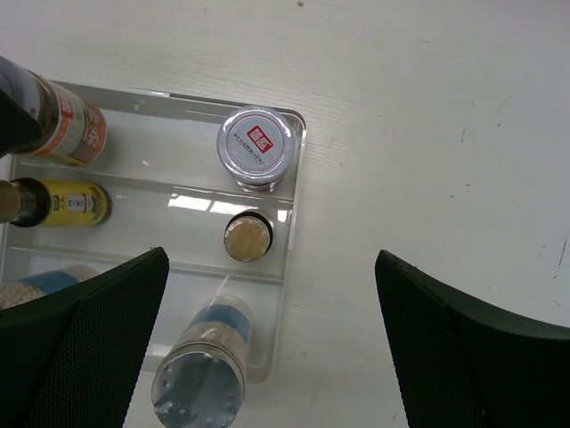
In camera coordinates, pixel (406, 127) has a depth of thirty-eight centimetres.
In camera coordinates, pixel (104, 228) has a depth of thirty-six centimetres.
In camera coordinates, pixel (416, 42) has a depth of thirty-eight centimetres.
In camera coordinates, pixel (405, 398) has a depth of eleven centimetres.
